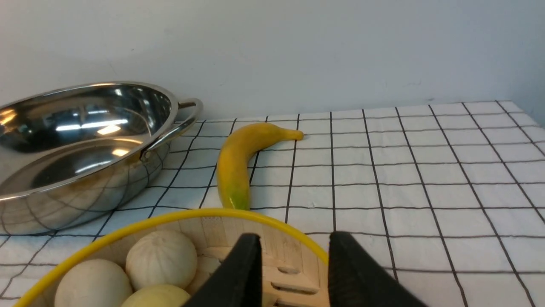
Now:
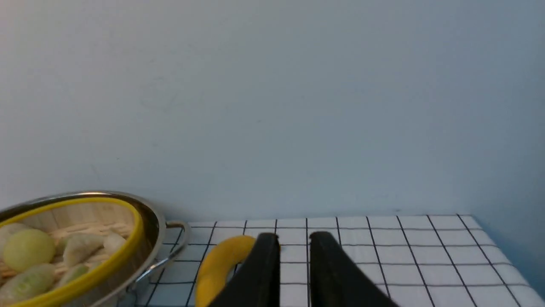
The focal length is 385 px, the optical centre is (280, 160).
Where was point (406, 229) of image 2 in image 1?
[439, 116]
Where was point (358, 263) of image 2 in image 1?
[386, 147]
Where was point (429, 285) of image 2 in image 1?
[463, 163]
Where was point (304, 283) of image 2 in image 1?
[328, 164]
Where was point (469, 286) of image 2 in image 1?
[507, 162]
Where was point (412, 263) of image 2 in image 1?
[445, 144]
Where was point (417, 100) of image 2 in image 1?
out of view
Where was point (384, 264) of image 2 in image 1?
[414, 146]
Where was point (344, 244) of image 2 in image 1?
[370, 131]
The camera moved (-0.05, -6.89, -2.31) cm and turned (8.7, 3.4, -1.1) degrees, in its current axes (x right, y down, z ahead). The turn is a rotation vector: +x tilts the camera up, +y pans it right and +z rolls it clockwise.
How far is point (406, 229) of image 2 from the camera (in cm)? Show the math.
Same point in image 1: (439, 116)
Lens distortion: small
With the camera's turn undone = (439, 116) rotated by (-8.7, -3.4, 1.1) degrees = (412, 178)
Disparity in y = 178 - 229 = -51 px
Pixels from centre = 178 - 160 = 18 px
Depth = (focal length * move down - pixels from centre * move ahead) / disparity = (385 * (-6.89) - 18 * (-2.31)) / (-51) = (-2652.65 - (-41.58)) / (-51) = -2611.07 / (-51) = 51.2 cm
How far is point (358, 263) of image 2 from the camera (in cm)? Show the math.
Same point in image 1: (386, 147)
Lens distortion: small
With the camera's turn undone = (386, 147) rotated by (-8.7, -3.4, 1.1) degrees = (362, 207)
Disparity in y = 207 - 263 = -56 px
Pixels from centre = 207 - 160 = 47 px
Depth = (focal length * move down - pixels from centre * move ahead) / disparity = (385 * (-6.89) - 47 * (-2.31)) / (-56) = (-2652.65 - (-108.57)) / (-56) = -2544.08 / (-56) = 45.4 cm
